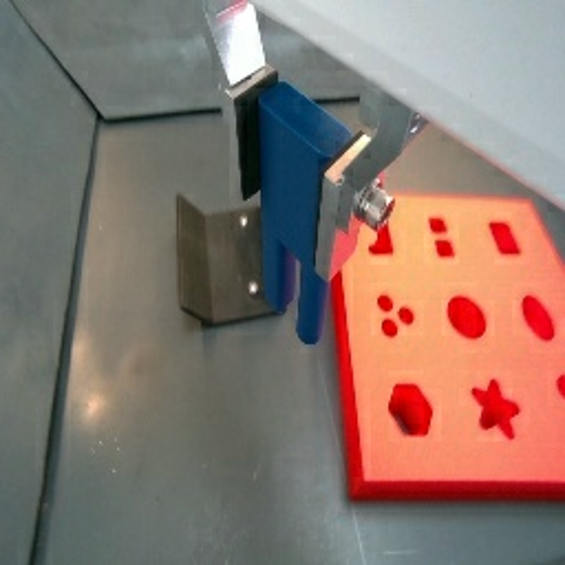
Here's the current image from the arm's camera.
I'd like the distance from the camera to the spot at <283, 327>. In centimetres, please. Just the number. 36.2
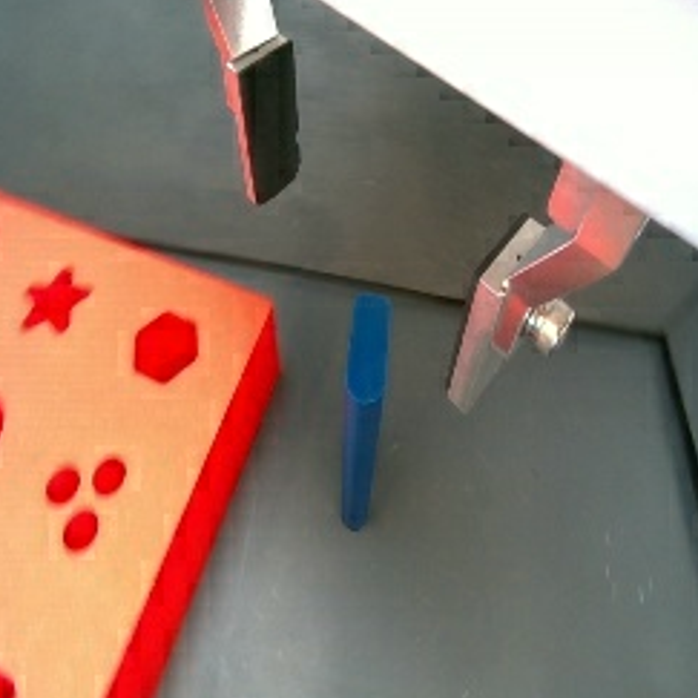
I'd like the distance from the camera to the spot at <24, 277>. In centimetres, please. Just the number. 24.9
